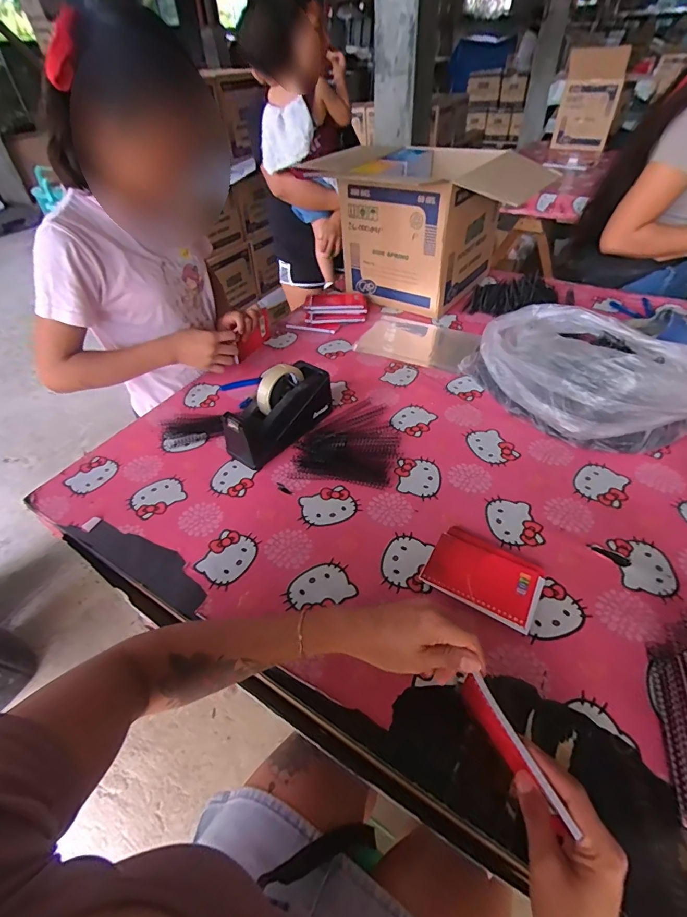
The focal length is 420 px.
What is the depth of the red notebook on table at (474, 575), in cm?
54.0
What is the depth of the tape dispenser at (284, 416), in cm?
72.6
